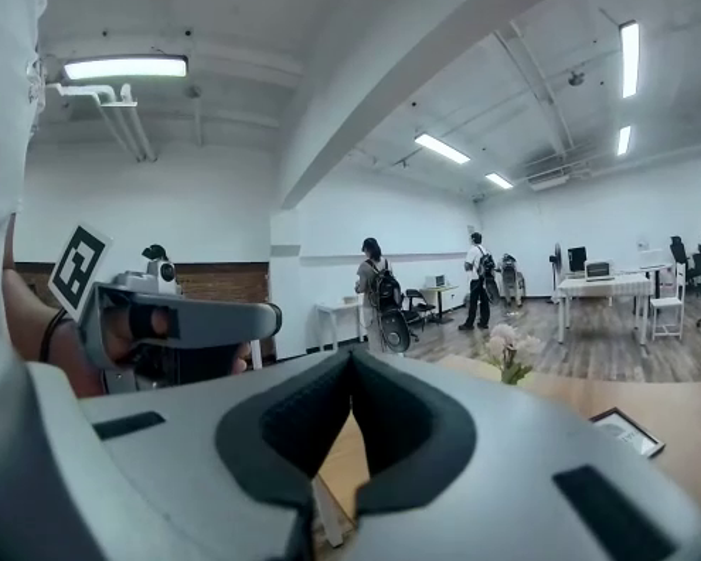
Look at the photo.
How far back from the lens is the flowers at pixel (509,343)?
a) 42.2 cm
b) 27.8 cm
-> a) 42.2 cm
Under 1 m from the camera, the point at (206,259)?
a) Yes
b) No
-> b) No
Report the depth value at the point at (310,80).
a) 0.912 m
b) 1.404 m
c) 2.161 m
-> b) 1.404 m
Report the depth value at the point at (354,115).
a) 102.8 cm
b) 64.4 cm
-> a) 102.8 cm
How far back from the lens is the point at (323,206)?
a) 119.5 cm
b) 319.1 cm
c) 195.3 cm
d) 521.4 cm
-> b) 319.1 cm
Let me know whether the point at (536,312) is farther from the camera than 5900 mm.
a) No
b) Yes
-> a) No
